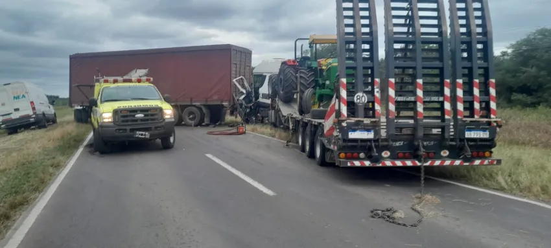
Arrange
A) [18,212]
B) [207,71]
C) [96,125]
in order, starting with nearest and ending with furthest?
[18,212] < [96,125] < [207,71]

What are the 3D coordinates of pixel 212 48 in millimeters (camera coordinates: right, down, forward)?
(-3053, -3670, 23859)

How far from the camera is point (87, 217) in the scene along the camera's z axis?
6871 mm

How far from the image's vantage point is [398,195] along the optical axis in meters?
8.11

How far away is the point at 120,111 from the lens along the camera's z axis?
13.3m

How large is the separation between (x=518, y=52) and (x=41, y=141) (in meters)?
24.0

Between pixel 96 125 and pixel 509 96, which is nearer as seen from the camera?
pixel 96 125

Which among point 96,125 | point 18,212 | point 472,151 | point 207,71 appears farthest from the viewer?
point 207,71

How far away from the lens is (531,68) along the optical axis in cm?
2592

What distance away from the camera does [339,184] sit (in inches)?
355

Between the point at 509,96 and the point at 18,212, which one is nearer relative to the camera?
the point at 18,212

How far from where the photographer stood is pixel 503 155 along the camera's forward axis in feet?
35.3

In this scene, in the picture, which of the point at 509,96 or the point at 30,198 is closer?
the point at 30,198

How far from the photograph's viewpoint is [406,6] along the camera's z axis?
376 inches

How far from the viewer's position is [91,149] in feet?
49.5

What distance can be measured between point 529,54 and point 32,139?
81.2 ft

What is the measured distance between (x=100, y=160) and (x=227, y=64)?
469 inches

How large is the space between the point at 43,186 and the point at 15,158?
464cm

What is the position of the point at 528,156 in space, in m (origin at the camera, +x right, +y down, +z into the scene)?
(5.39, 0.69, 10.41)

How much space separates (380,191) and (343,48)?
2702mm

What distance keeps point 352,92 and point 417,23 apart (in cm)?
176

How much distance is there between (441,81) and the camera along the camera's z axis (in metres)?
9.21

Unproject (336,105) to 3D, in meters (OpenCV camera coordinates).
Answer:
(1.15, -0.36, 9.31)
